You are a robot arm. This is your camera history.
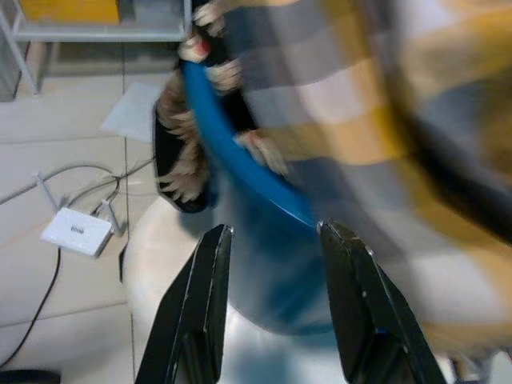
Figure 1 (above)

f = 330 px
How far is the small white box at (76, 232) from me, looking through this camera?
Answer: 915 millimeters
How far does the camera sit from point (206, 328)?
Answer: 70 millimeters
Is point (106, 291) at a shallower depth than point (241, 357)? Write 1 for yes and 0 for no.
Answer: 0
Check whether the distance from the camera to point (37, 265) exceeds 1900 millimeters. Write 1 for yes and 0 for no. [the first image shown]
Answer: 0
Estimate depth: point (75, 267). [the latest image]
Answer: 872 millimeters
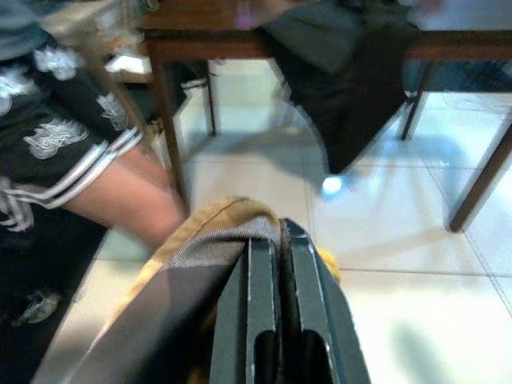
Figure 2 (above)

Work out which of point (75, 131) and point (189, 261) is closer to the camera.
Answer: point (189, 261)
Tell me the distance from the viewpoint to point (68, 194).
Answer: 476 millimeters
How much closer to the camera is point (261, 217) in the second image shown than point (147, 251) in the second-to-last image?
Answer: 381 millimeters
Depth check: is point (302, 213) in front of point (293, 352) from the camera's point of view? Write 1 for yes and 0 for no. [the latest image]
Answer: 0
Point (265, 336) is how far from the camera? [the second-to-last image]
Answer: 442 millimeters
